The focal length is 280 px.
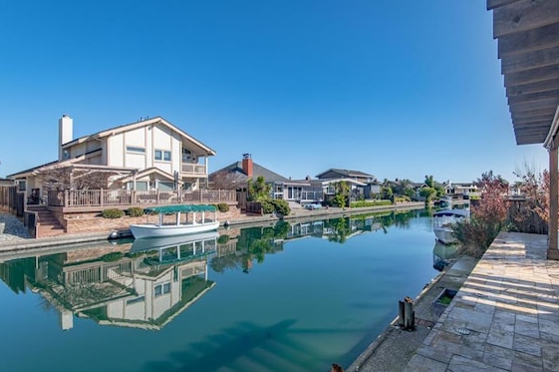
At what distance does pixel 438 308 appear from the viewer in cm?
475

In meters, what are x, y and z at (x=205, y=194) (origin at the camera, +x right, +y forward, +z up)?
(-5.11, 19.84, -0.65)

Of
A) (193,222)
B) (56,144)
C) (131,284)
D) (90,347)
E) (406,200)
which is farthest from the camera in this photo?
(406,200)

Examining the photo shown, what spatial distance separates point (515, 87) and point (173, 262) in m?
10.7

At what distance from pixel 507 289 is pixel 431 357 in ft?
9.35

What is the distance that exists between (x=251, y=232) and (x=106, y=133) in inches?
436

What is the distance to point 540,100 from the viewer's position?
12.3 feet

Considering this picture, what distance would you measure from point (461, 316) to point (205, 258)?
371 inches

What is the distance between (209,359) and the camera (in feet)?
14.1

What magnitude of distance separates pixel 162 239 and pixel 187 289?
295 inches

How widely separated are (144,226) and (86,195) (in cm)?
356

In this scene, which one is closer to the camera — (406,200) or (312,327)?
(312,327)

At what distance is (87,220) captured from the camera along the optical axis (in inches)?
567

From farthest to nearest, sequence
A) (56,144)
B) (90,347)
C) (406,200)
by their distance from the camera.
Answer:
(406,200) > (56,144) > (90,347)

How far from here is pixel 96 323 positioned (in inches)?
226

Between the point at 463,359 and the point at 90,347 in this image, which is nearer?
the point at 463,359

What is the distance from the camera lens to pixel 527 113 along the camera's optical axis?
436 centimetres

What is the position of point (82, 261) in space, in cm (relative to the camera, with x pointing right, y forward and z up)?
(-706, 1037, -273)

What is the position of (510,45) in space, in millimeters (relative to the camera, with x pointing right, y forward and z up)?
(2122, 2509, 1286)

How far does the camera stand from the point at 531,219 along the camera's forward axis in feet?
32.0

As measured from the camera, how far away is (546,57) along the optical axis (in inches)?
104

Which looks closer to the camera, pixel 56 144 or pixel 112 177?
pixel 112 177

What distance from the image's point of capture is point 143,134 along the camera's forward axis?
20115mm
